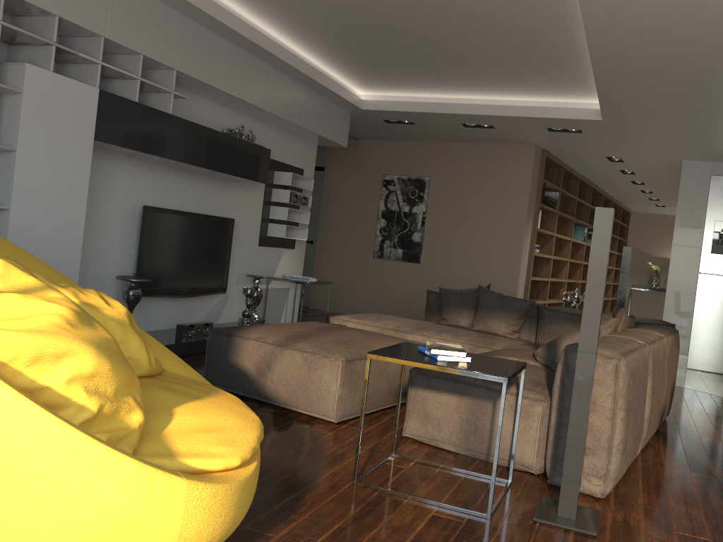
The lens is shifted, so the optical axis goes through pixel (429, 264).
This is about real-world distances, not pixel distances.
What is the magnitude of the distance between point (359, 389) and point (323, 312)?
5.44m

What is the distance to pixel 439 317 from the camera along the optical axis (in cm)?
550

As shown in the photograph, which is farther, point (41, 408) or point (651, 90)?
point (651, 90)

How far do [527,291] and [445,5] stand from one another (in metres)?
4.39

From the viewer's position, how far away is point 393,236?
335 inches

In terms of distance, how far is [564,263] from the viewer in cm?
960

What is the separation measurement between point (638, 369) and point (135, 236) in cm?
379

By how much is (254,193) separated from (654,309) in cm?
1038

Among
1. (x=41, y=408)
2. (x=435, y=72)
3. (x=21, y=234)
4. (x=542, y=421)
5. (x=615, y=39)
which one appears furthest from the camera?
(x=435, y=72)

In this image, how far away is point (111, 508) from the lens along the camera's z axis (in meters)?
1.31

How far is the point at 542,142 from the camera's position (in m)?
7.47

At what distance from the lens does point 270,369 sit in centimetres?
357

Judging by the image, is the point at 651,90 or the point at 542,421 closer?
the point at 542,421

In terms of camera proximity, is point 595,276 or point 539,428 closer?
point 595,276

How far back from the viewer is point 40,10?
3.49m

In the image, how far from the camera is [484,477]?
2.88m

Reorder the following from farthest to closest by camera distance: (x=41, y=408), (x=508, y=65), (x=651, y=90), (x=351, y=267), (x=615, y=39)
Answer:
(x=351, y=267) > (x=508, y=65) > (x=651, y=90) > (x=615, y=39) > (x=41, y=408)

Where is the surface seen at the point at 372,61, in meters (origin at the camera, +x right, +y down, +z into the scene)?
(-0.52, -1.86, 5.67)

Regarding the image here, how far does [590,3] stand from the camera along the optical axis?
11.4 ft

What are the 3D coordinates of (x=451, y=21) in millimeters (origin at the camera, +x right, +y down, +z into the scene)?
(159, -1758, 4485)

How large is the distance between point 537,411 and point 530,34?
2.88 meters

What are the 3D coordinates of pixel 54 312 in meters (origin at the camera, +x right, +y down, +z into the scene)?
(-0.95, 0.12, 1.58)

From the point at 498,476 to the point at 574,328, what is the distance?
2213mm
